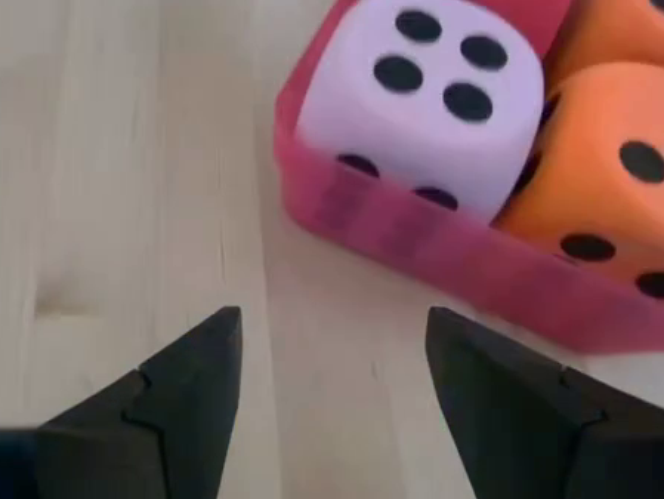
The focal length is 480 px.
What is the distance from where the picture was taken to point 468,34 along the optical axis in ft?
0.595

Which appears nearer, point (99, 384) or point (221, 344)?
point (221, 344)

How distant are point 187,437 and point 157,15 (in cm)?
26.2

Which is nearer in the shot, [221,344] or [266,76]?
[221,344]

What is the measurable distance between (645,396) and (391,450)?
123 mm

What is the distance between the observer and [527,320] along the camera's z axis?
0.217 meters

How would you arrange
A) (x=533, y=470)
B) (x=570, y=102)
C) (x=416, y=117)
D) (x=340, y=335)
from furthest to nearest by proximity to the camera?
(x=340, y=335) → (x=570, y=102) → (x=416, y=117) → (x=533, y=470)

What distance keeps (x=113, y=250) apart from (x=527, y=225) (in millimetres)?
170

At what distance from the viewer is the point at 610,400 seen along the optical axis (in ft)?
0.223

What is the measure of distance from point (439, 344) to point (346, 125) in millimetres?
90

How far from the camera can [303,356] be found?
0.659 feet

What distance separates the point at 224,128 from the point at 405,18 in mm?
105

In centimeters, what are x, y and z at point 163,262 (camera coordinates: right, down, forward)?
(-7.4, 0.6, 20.5)

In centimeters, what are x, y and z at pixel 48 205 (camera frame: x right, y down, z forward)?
(-12.7, -2.0, 20.4)

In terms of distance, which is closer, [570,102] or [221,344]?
[221,344]

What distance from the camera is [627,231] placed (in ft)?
0.547

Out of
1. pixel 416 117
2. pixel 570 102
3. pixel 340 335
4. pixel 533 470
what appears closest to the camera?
pixel 533 470

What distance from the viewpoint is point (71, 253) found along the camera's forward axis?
19.7 centimetres

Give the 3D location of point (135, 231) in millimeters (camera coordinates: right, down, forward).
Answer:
(-88, -8, 208)

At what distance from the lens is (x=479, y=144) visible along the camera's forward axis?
0.532ft

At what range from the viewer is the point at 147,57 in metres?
0.248

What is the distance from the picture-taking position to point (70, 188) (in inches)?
8.24

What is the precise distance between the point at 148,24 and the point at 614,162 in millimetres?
236
